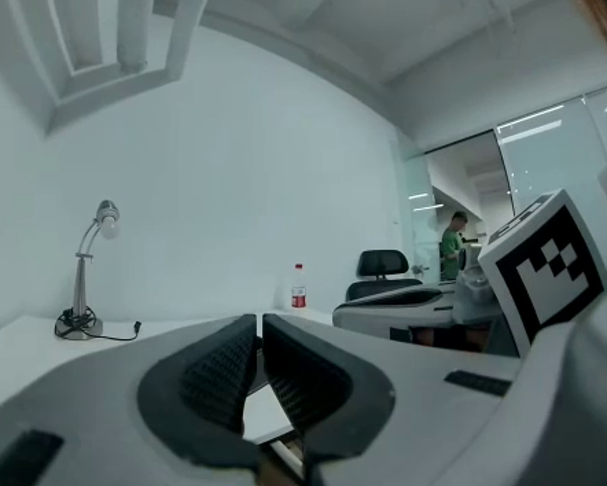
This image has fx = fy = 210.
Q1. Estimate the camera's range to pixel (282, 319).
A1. The camera is 0.11 m from pixel (282, 319).

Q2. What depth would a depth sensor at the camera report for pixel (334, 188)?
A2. Roughly 1.31 m from the viewpoint.

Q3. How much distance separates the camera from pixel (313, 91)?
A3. Maybe 1.29 m.

